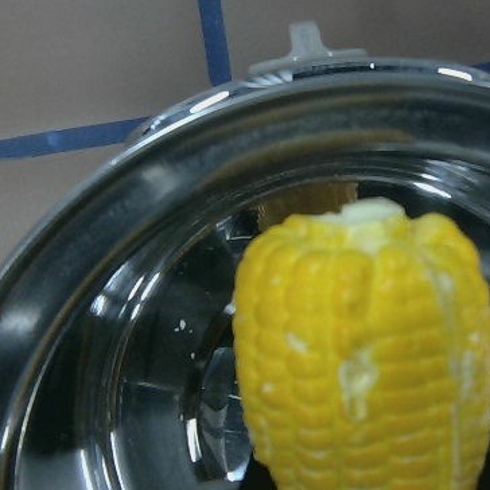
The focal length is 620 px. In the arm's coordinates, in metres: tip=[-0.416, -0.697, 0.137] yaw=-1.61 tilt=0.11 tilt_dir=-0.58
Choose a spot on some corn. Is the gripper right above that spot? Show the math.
Corn: pixel (364, 317)
Where the gripper would land: (364, 449)
Gap right in the image ≈ -0.007 m
Gap up in the image ≈ 0.044 m
Image right, in the arm's axes = (cos(yaw), sin(yaw)) = (cos(-1.61), sin(-1.61)) = (-0.039, -0.999)
Image up, in the arm's axes = (-sin(yaw), cos(yaw)) = (0.999, -0.039)
Move = gap right × image right + gap up × image up = -0.007 × (-0.039, -0.999) + 0.044 × (0.999, -0.039) = (0.044, 0.005) m
Target = tip + move = (-0.416, -0.697) + (0.044, 0.005) = (-0.372, -0.692) m
Distance to move = √(0.044² + 0.005²) = 0.044 m
Lined up (within 0.02 m)? 0.044 ≥ 0.02, so no
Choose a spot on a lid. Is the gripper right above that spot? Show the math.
Lid: pixel (86, 397)
Where the gripper would land: (364, 449)
Gap right in the image ≈ -0.088 m
Gap up in the image ≈ 0.000 m
Image right, in the arm's axes = (cos(yaw), sin(yaw)) = (cos(-1.61), sin(-1.61)) = (-0.039, -0.999)
Image up, in the arm's axes = (-sin(yaw), cos(yaw)) = (0.999, -0.039)
Move = gap right × image right + gap up × image up = -0.088 × (-0.039, -0.999) + 0.000 × (0.999, -0.039) = (0.003, 0.088) m
Target = tip + move = (-0.416, -0.697) + (0.003, 0.088) = (-0.413, -0.609) m
Distance to move = √(0.003² + 0.088²) = 0.088 m
Lined up (within 0.02 m)? 0.088 ≥ 0.02, so no
